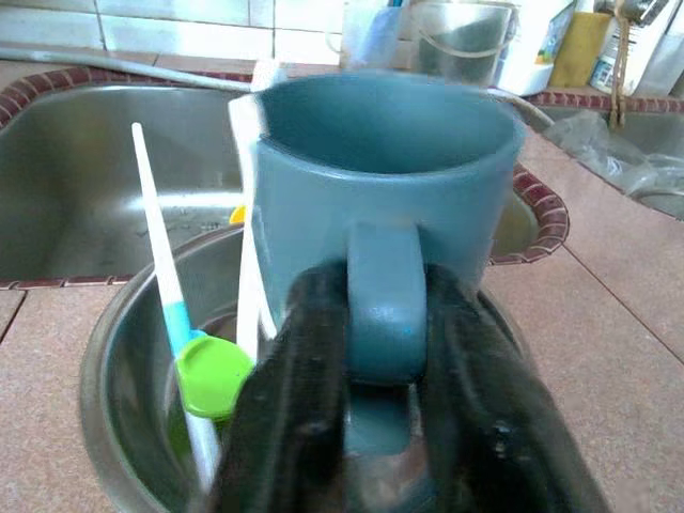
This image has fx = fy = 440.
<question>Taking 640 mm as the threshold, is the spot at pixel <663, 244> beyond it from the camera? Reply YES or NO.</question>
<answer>NO</answer>
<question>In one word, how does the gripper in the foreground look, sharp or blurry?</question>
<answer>Blurry</answer>
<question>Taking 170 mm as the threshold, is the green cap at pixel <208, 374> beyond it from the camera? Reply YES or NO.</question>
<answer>NO</answer>
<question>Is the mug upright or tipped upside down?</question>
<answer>Upright</answer>
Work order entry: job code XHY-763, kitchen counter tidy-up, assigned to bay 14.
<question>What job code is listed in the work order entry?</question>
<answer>The job code listed is XHY-763.</answer>
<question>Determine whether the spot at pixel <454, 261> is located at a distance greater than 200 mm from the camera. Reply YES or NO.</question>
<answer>NO</answer>
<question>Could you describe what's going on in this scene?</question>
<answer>A dark gripper is at the handle of a blue-grey mug above a round metal bowl, which also holds a white and blue stick-like item and a bright green round piece. Behind it are a stainless steel sink set in a pinkish tiled counter and a white tiled wall. Various containers and a clear plastic bag sit toward the back right.</answer>
